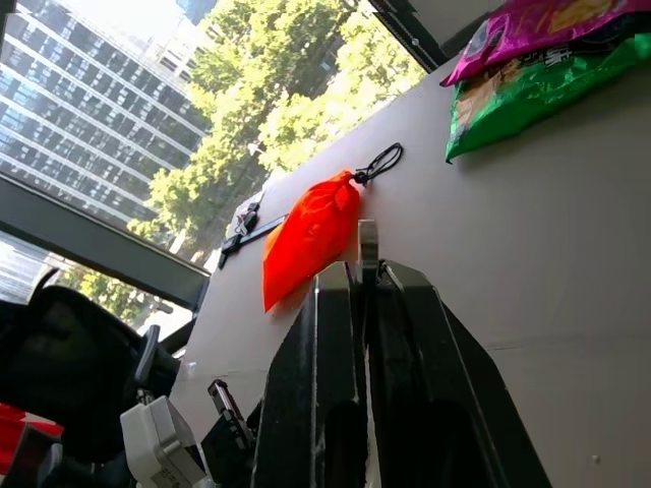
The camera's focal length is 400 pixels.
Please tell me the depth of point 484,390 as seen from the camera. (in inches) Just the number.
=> 2.4
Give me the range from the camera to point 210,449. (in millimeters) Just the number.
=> 252
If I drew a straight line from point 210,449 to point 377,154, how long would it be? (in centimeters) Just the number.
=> 42.4
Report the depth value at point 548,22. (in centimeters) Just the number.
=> 35.6
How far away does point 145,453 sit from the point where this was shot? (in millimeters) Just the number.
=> 212
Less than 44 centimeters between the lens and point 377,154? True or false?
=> false
